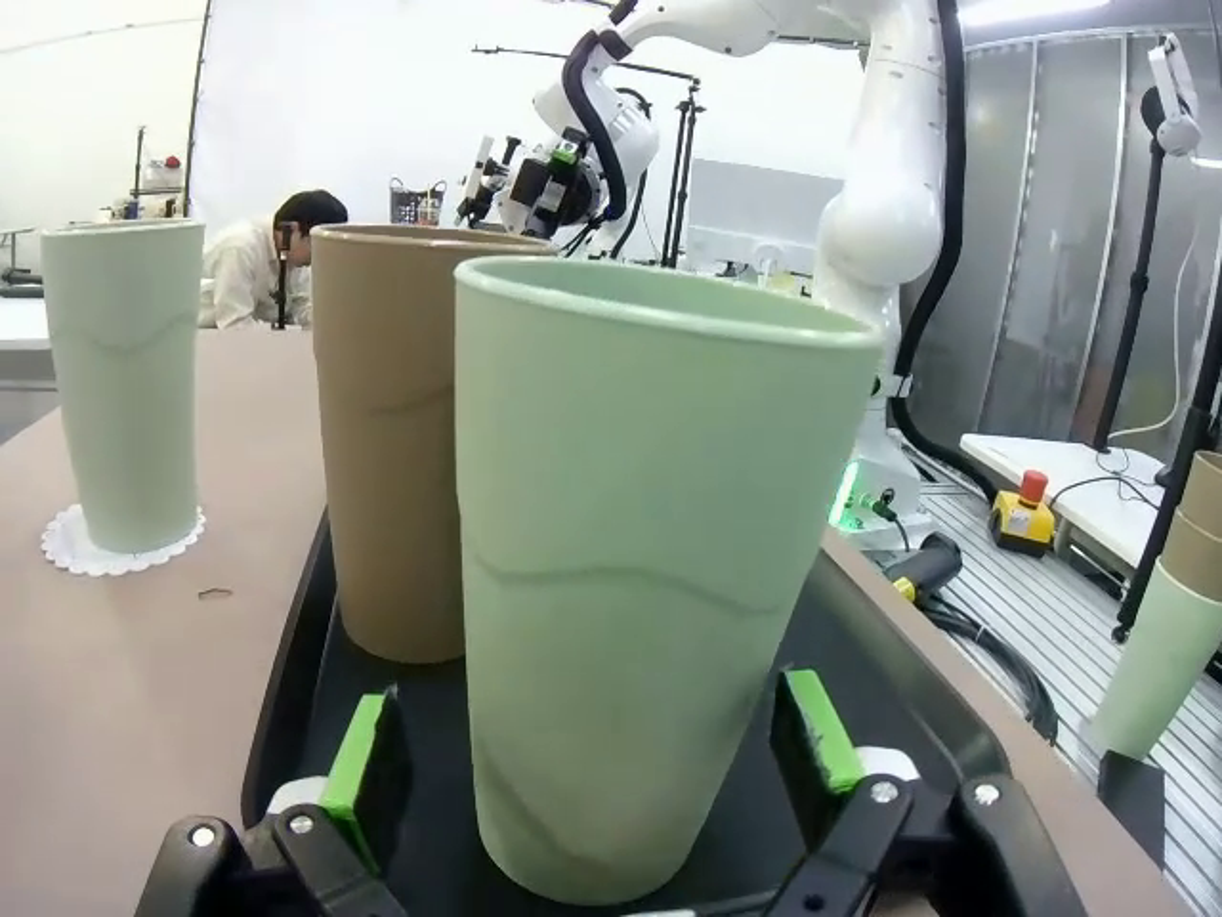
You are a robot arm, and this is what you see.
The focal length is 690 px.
<question>After swapping the pale green tapered matte tumbler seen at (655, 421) with the white lacy paper doily, is the pale green tapered matte tumbler on the right or left side of the white lacy paper doily, as seen by the camera?
(a) left
(b) right</question>
<answer>a</answer>
<question>A lid slides in horizontally and hides the pale green tapered matte tumbler only after hiding the white lacy paper doily. From which side of the image does it enter: right or left?
(a) right
(b) left</question>
<answer>b</answer>
<question>To get rid of the part of the tray seen at (892, 702) with a single half-width crop, which side should I cut away, right or left?
(a) left
(b) right</question>
<answer>b</answer>
